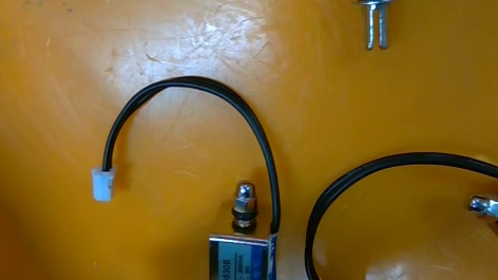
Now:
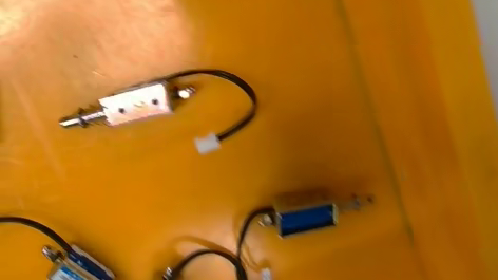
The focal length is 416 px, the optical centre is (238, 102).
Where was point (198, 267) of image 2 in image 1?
out of view
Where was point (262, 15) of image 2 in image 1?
out of view
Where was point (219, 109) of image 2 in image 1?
out of view
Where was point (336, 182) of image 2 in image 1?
out of view
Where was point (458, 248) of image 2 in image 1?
out of view
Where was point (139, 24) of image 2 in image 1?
out of view
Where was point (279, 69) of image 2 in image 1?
out of view
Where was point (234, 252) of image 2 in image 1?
out of view
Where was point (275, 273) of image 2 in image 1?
out of view
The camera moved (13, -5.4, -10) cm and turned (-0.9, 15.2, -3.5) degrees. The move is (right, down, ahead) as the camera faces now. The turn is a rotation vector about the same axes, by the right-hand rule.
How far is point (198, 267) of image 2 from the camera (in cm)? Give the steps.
In image 1: out of view, so can't triangulate
Estimated depth ~ 21.5 cm
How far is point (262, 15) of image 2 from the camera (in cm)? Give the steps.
In image 1: out of view, so can't triangulate
Estimated depth ~ 18.7 cm
